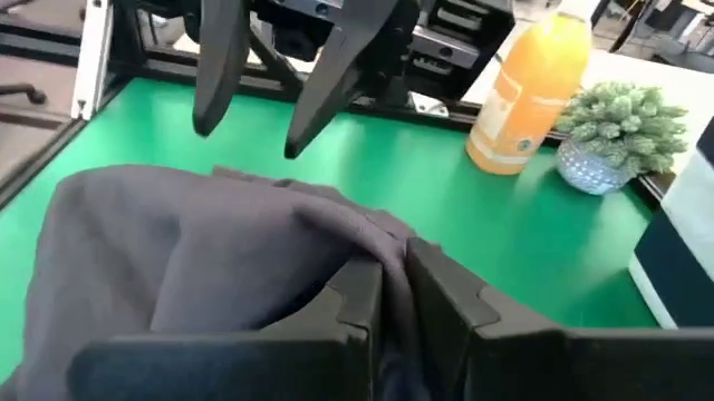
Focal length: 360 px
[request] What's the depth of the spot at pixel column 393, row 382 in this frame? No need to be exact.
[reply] 90 mm
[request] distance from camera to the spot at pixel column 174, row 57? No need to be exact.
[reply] 498 mm
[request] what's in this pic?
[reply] A gripper is holding a piece of dark grey fabric over a green work surface, with a bottle of orange liquid and a small potted plant behind it.
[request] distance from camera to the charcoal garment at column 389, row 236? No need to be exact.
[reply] 100 mm
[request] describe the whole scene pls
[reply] A dark grey cloth is pinched between the black gripper fingers at the bottom of the view, above a green tabletop with a dark frame around it. Another black gripper reaches in from the top with its fingers open. An orange bottle, a small plant in a pale patterned pot and a dark-and-white object sit towards the right.
